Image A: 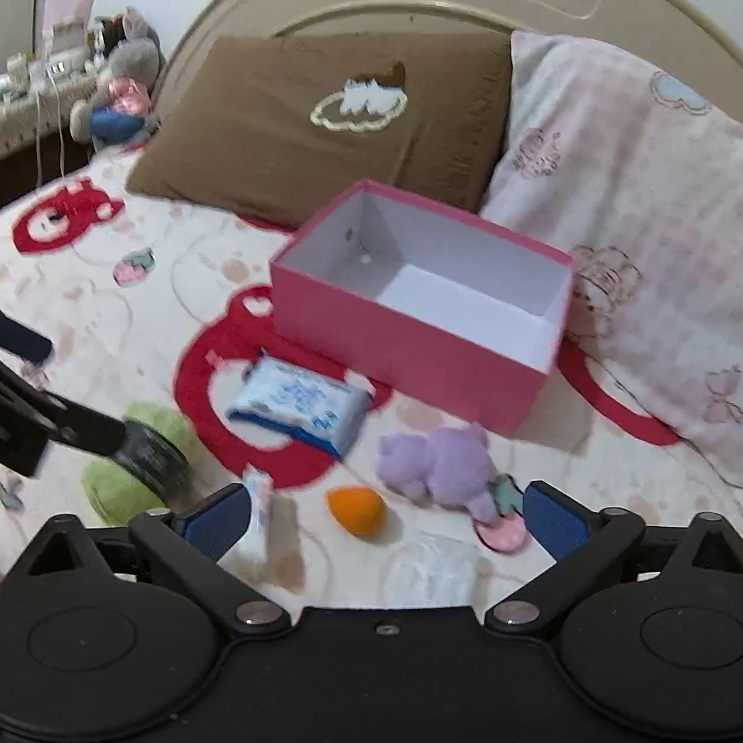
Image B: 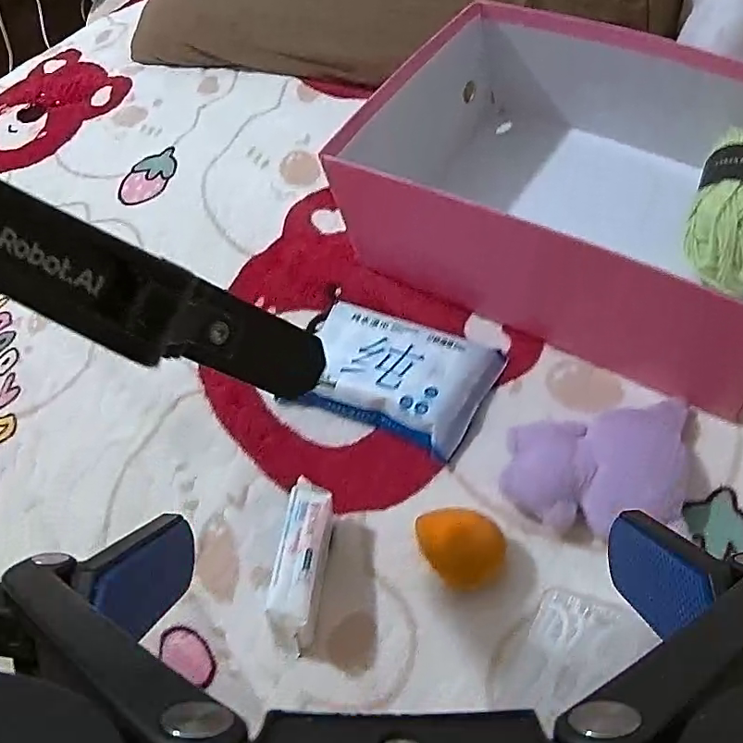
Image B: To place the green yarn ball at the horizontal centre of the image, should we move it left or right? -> left
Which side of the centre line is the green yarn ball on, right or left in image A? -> left
